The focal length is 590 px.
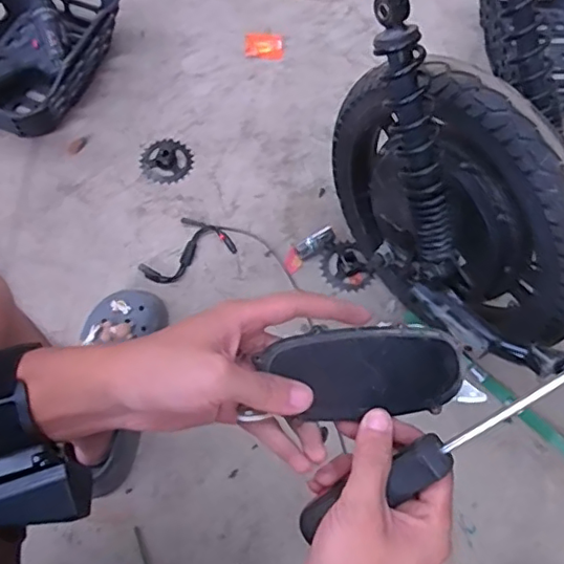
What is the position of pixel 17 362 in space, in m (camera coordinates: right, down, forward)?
(-0.150, 0.045, 0.335)

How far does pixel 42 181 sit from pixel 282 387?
0.766 m

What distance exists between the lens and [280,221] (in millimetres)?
983

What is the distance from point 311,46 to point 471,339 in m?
0.741

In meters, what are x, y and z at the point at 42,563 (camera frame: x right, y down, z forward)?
(-0.300, 0.353, 0.743)

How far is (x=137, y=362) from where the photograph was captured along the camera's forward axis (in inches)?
12.85

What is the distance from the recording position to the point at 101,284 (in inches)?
35.58

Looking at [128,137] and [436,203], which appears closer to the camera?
[436,203]

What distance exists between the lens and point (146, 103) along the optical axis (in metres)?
1.060

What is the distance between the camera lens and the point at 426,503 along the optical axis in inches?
13.62

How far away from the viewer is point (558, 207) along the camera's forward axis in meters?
0.572

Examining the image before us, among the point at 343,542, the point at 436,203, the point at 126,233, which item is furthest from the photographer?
the point at 126,233

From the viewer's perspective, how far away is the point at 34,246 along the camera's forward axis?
3.044ft

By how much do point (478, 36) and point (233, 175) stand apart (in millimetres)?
600

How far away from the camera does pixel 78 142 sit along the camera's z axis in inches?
39.47

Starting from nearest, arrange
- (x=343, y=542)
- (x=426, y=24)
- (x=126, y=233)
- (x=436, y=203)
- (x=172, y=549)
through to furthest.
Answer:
(x=343, y=542) → (x=436, y=203) → (x=172, y=549) → (x=126, y=233) → (x=426, y=24)

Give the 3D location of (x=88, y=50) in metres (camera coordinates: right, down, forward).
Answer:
(-0.320, -0.382, 0.980)

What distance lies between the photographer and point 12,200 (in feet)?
3.122

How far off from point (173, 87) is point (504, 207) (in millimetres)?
673

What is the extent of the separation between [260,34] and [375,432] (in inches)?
38.60

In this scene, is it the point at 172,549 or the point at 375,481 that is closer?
the point at 375,481

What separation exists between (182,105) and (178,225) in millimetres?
250

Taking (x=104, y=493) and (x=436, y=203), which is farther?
(x=104, y=493)
